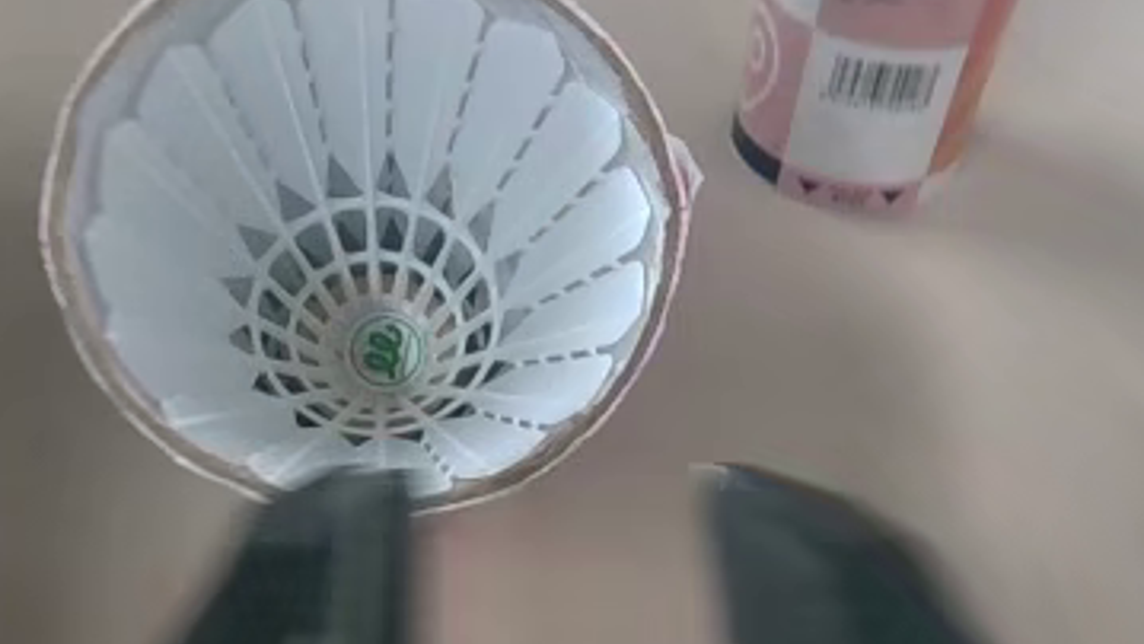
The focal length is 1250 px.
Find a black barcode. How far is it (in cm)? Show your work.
Pixel: (861, 84)
Endpoints: (828, 79), (936, 91)
Apparent span = √((936 - 828)² + (91 - 79)²) = 109 px
True span ≈ 2.7 cm
Distance = focal length × true span / apparent span = 1250 × 2.7 / 109 = 31.0 cm
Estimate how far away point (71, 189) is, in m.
0.157
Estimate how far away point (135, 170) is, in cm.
16.5
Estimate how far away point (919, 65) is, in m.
0.310
